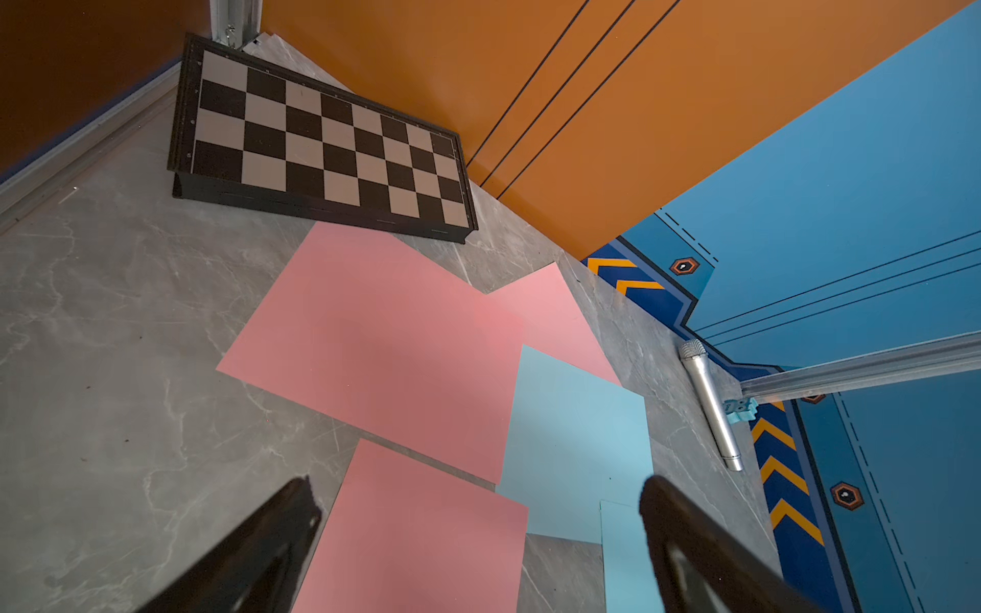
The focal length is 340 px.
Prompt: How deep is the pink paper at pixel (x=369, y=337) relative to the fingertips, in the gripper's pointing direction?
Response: about 24.7 cm

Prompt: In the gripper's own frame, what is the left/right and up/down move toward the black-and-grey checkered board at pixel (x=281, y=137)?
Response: 20.2 cm left; 7.0 cm up

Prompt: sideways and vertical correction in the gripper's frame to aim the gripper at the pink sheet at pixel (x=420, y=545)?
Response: 5.5 cm left; 24.5 cm down

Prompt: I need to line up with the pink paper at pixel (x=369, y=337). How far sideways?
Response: 11.7 cm left

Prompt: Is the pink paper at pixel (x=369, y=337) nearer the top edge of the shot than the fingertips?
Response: yes

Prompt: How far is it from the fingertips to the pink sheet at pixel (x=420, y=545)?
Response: about 28.1 cm

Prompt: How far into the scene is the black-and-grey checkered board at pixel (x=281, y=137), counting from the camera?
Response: about 35.0 cm

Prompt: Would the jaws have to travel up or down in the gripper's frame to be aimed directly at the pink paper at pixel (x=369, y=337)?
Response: down

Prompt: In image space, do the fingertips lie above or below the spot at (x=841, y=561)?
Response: above

